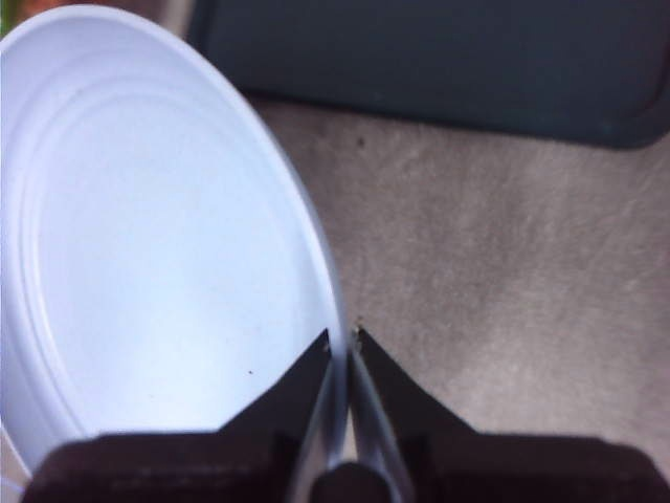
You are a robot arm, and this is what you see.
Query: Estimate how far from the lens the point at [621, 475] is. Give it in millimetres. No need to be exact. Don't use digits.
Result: Fifty-three millimetres
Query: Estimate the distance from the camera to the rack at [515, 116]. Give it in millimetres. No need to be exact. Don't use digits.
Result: No rack visible
